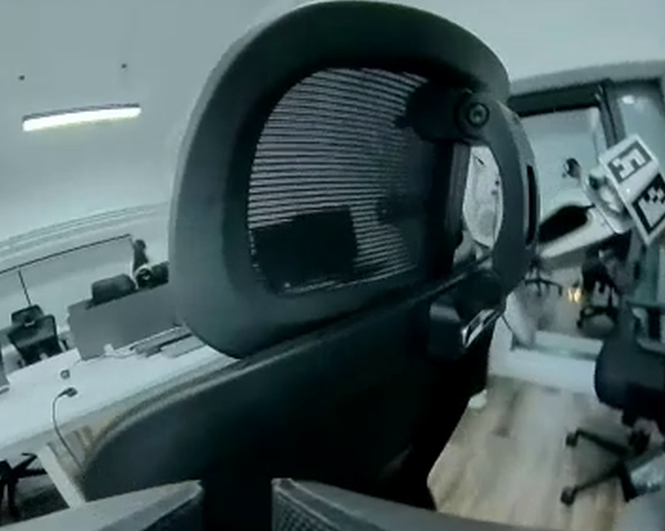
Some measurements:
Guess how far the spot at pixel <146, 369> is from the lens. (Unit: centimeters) 84.6cm
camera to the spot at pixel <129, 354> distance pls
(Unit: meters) 1.004m
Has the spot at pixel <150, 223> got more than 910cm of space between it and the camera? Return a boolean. False
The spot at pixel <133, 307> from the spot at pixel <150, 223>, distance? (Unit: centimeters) 330.4cm
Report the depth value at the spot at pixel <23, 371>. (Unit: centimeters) 91.4cm
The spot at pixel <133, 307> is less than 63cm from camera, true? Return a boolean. False
